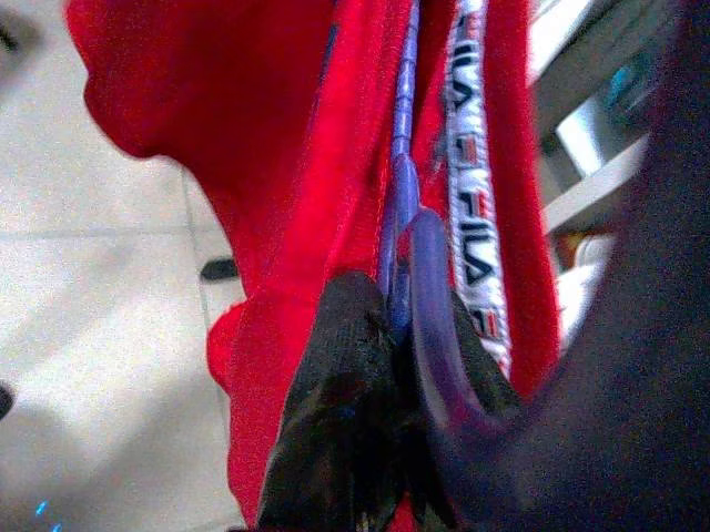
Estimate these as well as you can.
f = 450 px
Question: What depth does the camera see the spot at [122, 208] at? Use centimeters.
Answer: approx. 84.4 centimeters

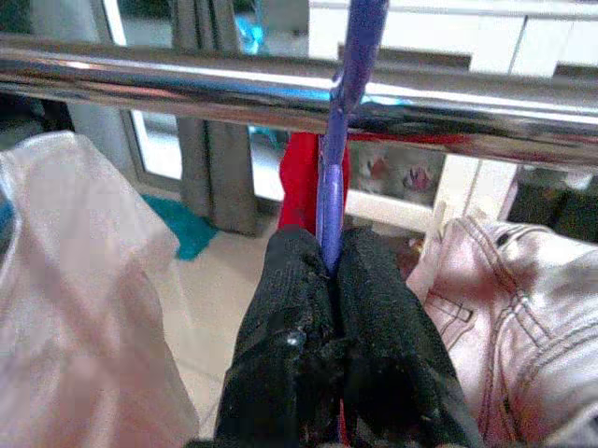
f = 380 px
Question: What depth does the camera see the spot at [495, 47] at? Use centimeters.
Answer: approx. 56.1 centimeters

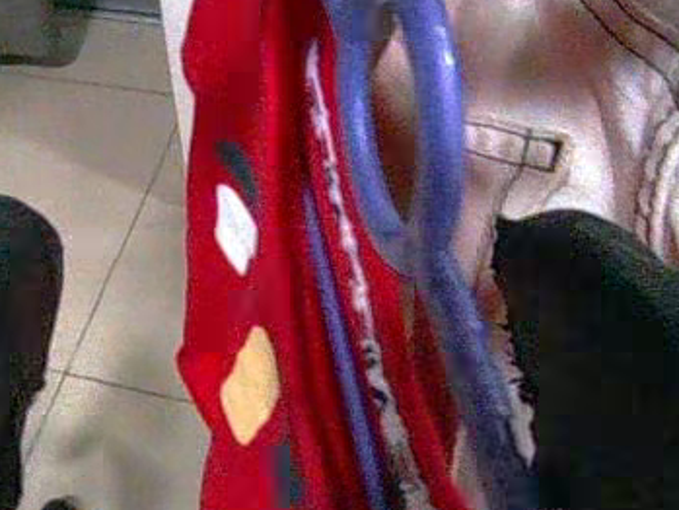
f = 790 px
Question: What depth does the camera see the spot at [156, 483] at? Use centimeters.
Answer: approx. 91.1 centimeters

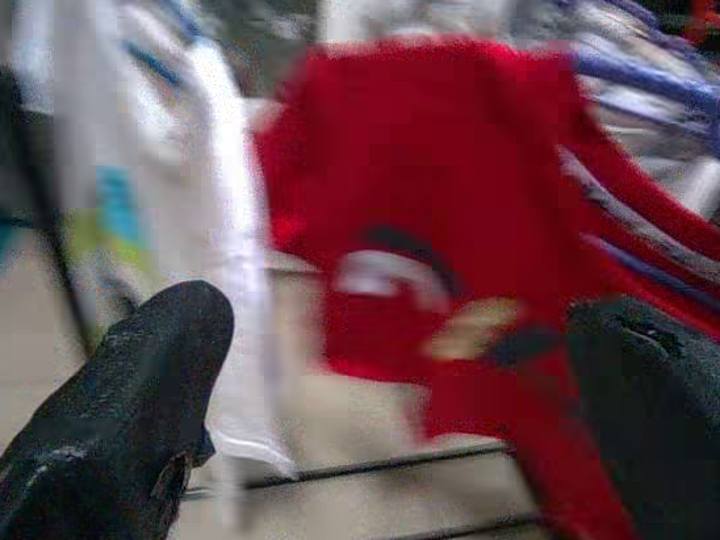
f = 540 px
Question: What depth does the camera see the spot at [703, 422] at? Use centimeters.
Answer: approx. 6.7 centimeters

